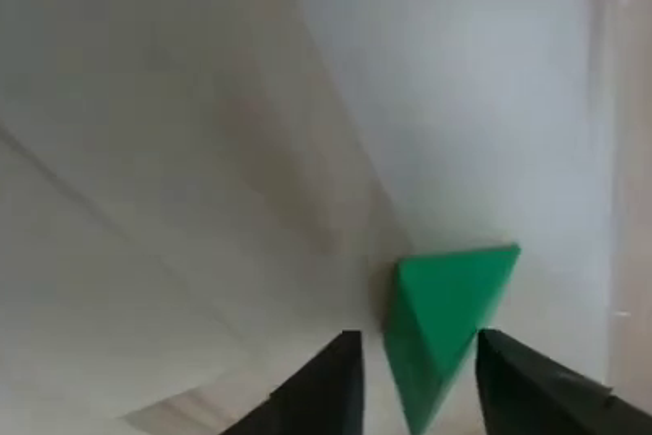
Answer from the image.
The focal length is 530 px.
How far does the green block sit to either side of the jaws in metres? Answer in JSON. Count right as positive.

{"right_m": 0.003}

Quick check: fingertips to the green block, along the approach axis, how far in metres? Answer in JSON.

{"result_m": 0.005}

